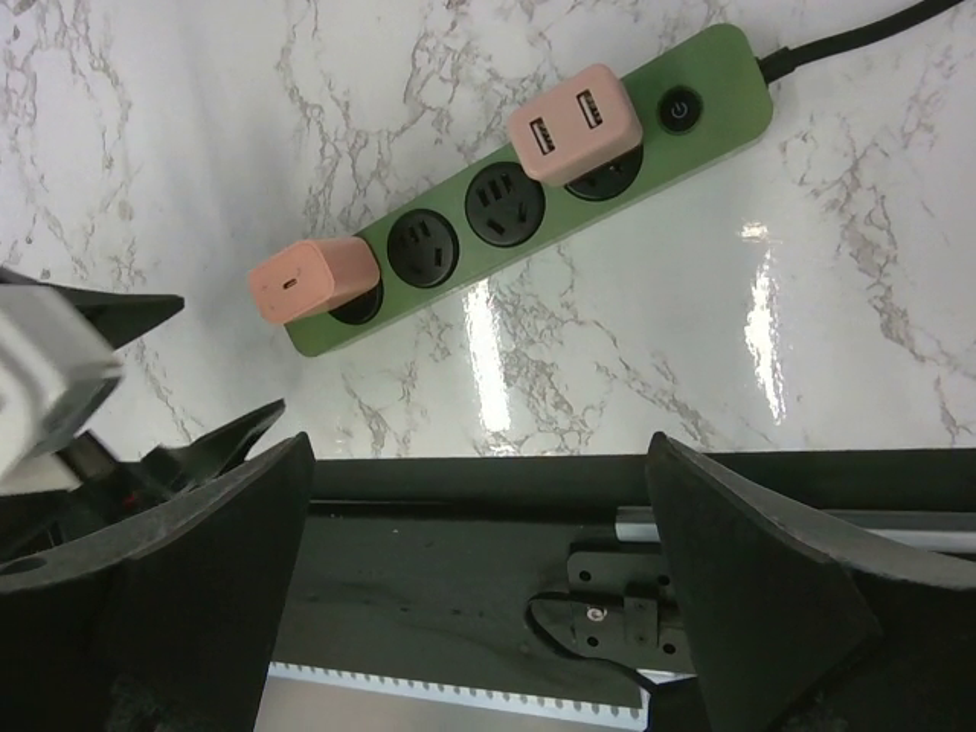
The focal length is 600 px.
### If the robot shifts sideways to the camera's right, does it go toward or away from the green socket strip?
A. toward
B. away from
A

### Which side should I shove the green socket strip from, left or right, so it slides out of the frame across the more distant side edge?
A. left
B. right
B

